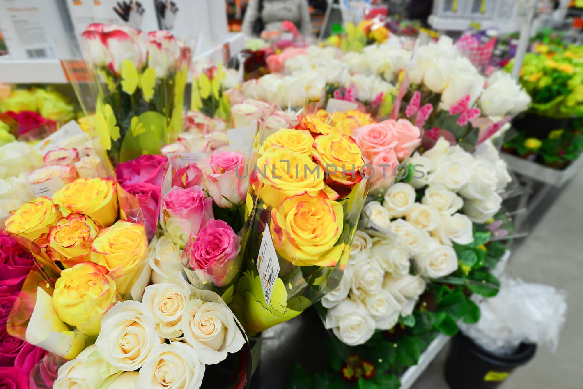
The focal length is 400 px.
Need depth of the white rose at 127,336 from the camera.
33.0 cm
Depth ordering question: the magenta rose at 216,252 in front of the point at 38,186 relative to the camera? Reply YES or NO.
YES
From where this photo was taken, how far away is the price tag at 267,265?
35.3 cm
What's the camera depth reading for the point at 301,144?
36.1 cm
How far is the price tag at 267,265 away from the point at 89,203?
19.6 cm
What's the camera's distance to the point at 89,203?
40.0 cm
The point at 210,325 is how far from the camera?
34.1 cm
